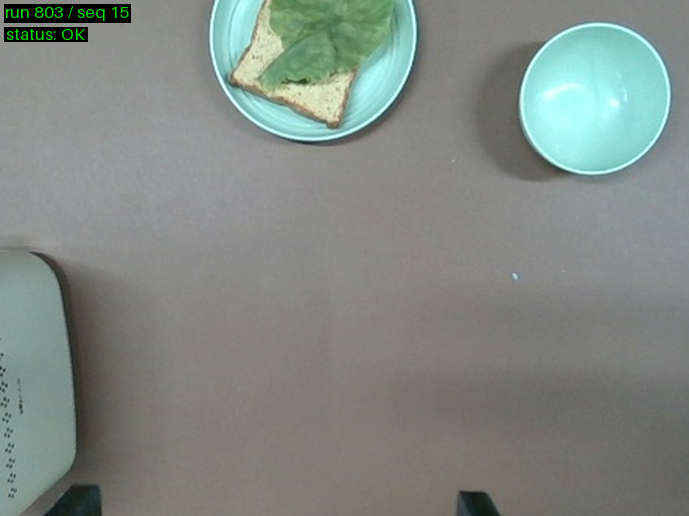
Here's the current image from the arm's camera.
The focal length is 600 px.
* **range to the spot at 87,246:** 619 mm
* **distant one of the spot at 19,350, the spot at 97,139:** The spot at 97,139
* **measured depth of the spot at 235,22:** 605 mm
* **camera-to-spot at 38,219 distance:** 617 mm
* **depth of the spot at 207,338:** 624 mm
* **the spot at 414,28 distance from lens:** 600 mm
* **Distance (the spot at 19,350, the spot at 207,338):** 181 mm
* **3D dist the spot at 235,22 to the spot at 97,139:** 183 mm
